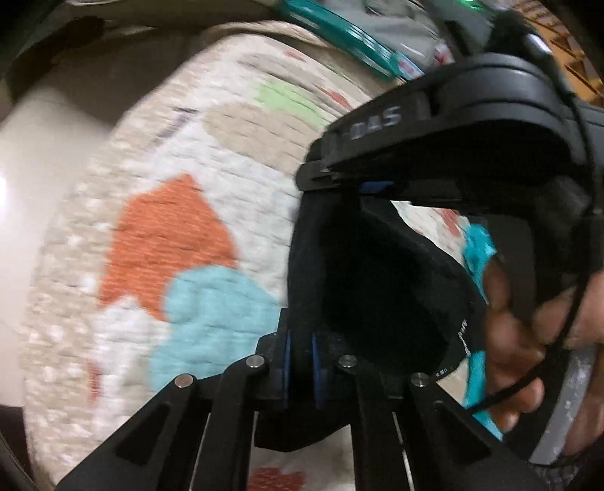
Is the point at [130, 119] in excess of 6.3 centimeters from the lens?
yes

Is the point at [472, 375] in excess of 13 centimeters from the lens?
yes

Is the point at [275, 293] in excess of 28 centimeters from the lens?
no

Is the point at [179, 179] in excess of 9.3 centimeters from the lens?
yes

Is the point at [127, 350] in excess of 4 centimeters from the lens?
yes

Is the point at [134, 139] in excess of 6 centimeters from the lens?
yes

